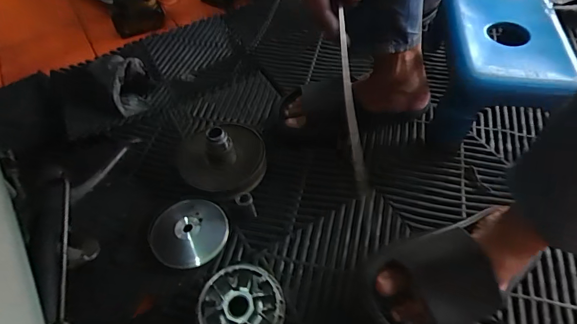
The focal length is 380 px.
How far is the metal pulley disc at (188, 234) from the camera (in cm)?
54.9
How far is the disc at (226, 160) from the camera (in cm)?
60.8
